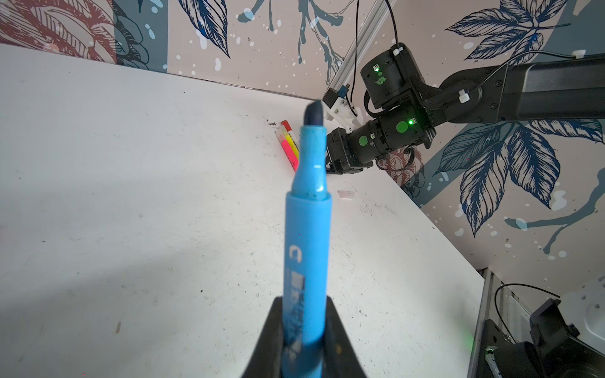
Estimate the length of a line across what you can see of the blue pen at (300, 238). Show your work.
Real span: about 1.3 cm
Edge pixels: (284, 238), (328, 240)
Span in pixels = sqrt((328 - 284)^2 + (240 - 238)^2) = 44 px
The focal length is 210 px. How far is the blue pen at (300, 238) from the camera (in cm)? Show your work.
Depth = focal length * real span / span in pixels = 210 * 1.3 / 44 = 6.2 cm
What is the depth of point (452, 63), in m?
0.573
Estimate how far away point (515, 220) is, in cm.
53.1
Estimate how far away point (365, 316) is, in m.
0.303
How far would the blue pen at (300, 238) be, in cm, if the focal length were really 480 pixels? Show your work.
Depth = focal length * real span / span in pixels = 480 * 1.3 / 44 = 14.2 cm
